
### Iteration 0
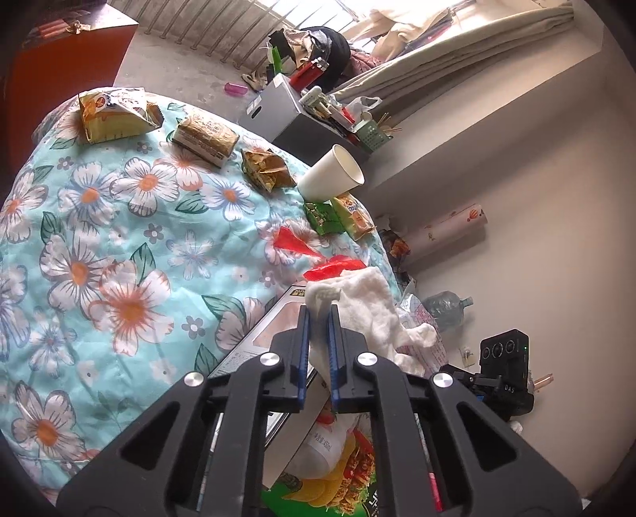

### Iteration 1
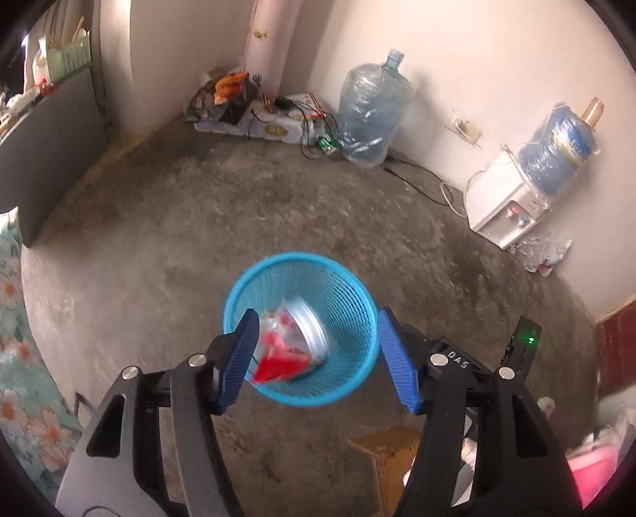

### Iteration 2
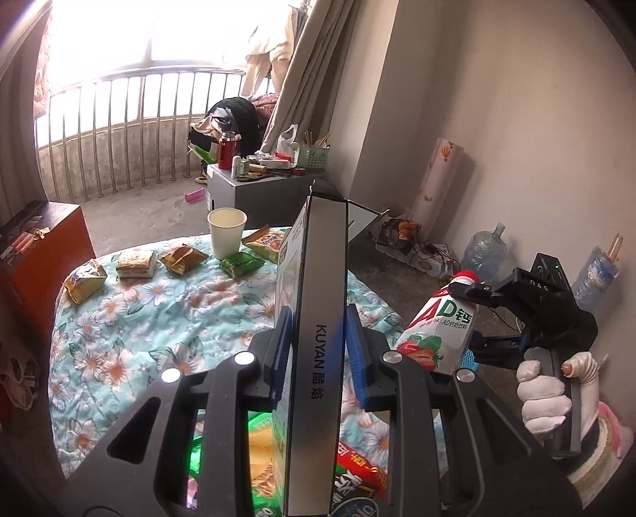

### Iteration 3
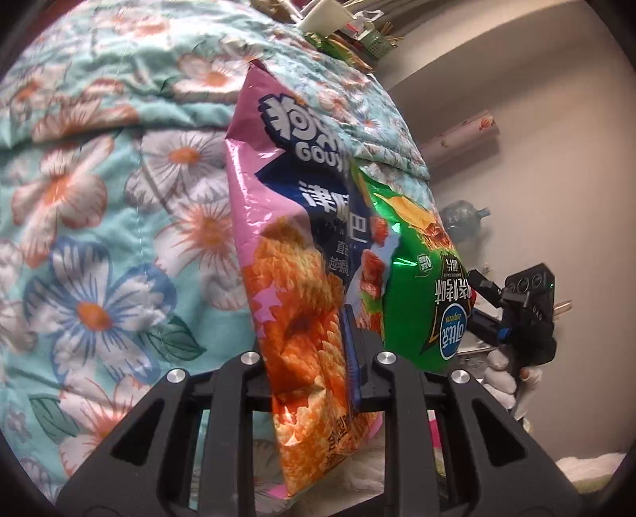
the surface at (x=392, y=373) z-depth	7 cm.
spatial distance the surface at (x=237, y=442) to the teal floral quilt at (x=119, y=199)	13 cm.
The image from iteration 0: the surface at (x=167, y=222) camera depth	18 cm.
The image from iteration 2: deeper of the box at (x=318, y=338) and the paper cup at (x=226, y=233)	The paper cup.
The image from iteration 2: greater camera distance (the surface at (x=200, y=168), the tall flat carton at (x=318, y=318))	The surface at (x=200, y=168).
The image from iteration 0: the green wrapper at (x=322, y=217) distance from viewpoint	36 cm.
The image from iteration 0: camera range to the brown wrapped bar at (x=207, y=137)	23 cm.
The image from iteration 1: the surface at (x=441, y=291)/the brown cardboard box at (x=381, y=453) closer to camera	The brown cardboard box at (x=381, y=453).
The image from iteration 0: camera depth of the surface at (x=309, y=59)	104 cm.
